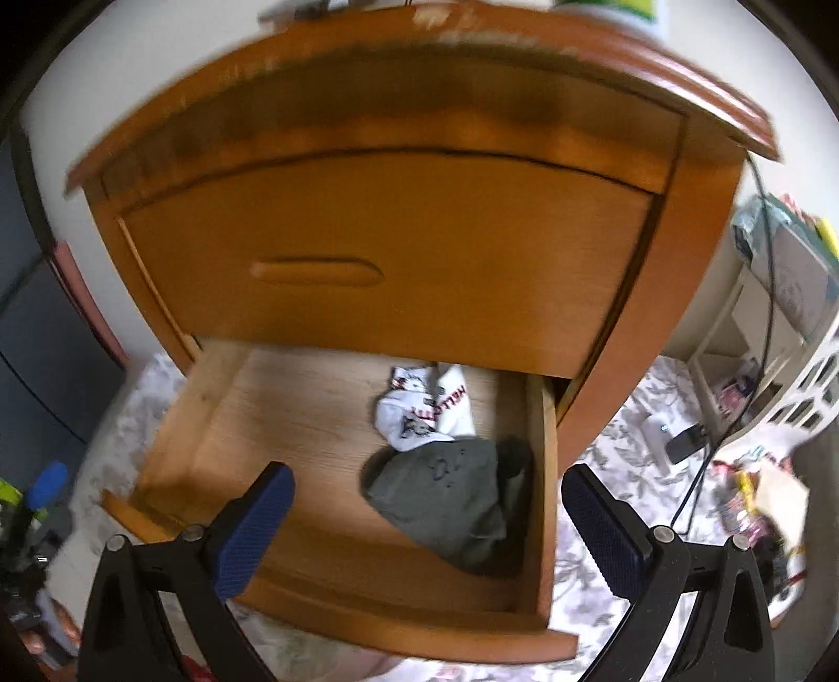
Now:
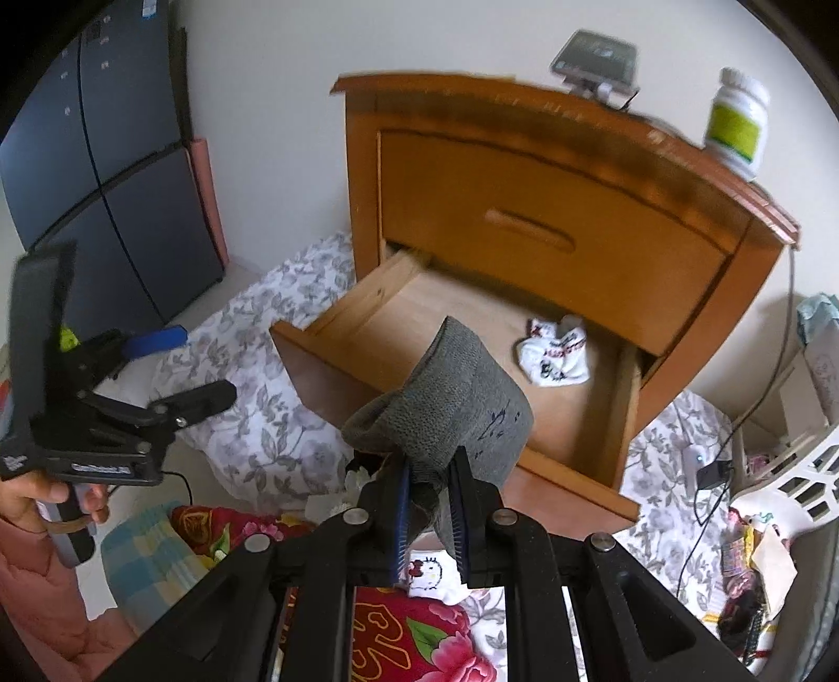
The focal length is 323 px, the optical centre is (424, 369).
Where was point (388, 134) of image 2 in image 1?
[129, 215]
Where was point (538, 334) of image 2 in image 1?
[402, 389]
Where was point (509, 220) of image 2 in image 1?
[282, 267]
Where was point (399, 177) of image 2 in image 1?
[158, 261]
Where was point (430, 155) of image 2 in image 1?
[168, 223]
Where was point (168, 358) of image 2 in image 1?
[85, 499]
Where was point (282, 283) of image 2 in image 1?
[157, 383]
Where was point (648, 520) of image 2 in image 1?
hidden
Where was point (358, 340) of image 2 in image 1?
[203, 463]
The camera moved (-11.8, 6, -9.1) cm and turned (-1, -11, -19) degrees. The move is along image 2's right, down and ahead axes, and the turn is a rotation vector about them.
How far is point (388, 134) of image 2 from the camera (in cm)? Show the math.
In image 1: (129, 215)
Lens distortion: too large to triangulate
Estimated depth ~ 28.4 cm
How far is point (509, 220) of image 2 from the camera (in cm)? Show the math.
In image 1: (282, 267)
Lens distortion: too large to triangulate
Estimated depth ~ 30.0 cm
